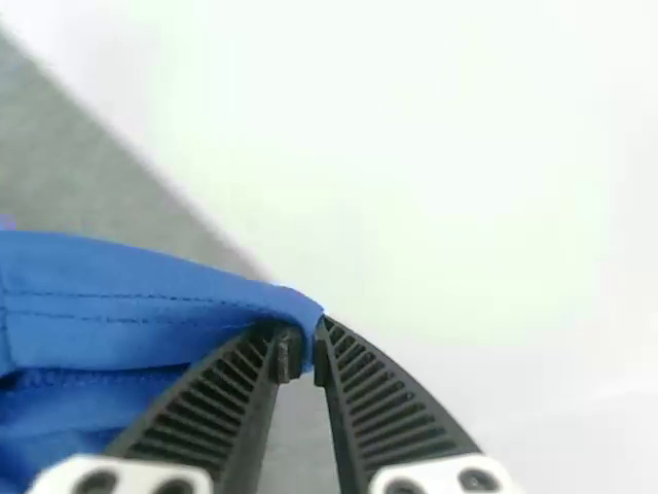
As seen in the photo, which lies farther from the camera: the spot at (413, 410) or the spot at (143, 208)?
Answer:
the spot at (143, 208)
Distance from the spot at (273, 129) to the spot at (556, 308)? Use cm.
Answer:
roughly 36.3 centimetres
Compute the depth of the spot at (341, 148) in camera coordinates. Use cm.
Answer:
roughly 45.4 centimetres
